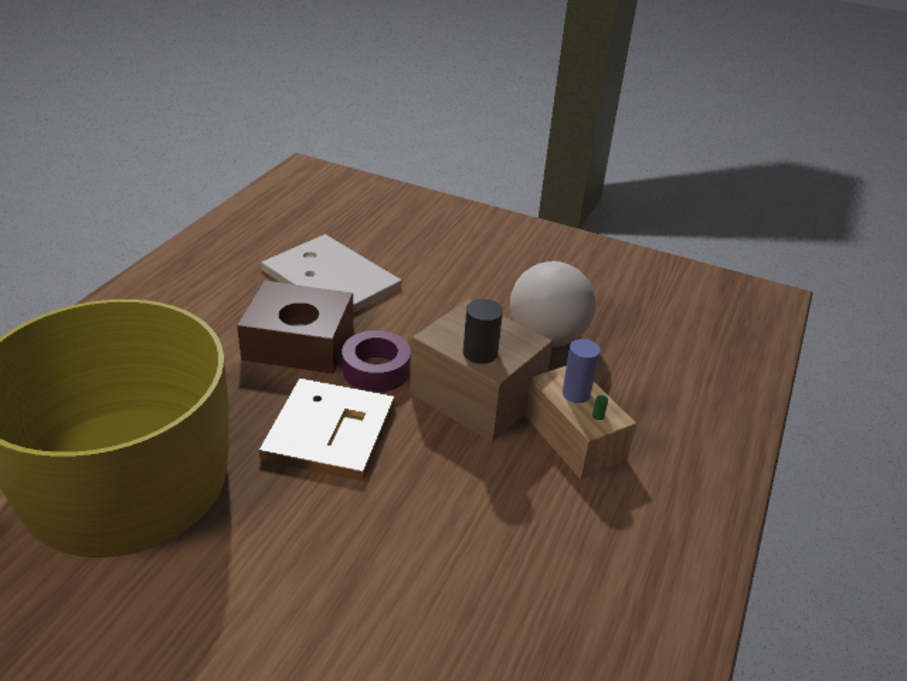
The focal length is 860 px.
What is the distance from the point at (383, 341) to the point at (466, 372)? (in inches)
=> 4 inches
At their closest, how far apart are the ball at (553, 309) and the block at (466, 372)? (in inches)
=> 1 inch
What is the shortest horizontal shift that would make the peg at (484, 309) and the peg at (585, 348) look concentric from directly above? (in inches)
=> 3 inches
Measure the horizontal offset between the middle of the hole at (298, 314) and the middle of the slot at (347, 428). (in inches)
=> 4 inches
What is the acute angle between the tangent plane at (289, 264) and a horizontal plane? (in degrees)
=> 0 deg
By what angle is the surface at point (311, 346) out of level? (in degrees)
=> 90 deg
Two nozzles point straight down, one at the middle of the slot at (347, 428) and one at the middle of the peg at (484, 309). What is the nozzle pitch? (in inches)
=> 4 inches
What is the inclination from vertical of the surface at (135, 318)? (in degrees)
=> 1 deg
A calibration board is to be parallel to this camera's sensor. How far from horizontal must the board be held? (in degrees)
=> 53 deg
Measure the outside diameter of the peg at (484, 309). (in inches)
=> 1 inch
